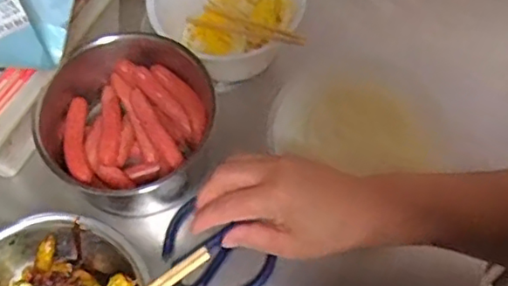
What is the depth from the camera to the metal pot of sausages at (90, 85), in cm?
61.3
